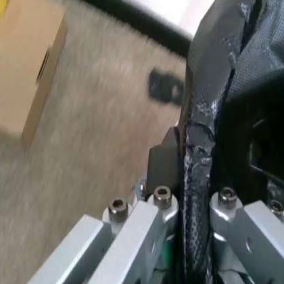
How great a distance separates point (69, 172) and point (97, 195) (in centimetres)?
5.3

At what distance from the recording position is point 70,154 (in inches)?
14.60

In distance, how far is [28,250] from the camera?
0.997 ft

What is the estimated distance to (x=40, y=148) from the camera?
0.359m

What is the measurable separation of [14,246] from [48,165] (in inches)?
3.69

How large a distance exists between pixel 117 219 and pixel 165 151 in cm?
3.8

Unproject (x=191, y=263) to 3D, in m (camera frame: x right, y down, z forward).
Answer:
(0.020, 0.036, 0.086)

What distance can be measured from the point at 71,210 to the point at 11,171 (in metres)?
0.096

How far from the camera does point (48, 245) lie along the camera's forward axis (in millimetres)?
314

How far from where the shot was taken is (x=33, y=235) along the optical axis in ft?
1.030

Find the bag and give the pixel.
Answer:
[194,173]

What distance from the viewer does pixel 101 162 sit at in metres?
0.385

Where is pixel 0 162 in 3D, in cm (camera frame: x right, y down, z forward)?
(-20.5, 2.3, 34.0)

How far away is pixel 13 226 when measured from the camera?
0.312 m

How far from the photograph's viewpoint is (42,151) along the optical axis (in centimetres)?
35.8
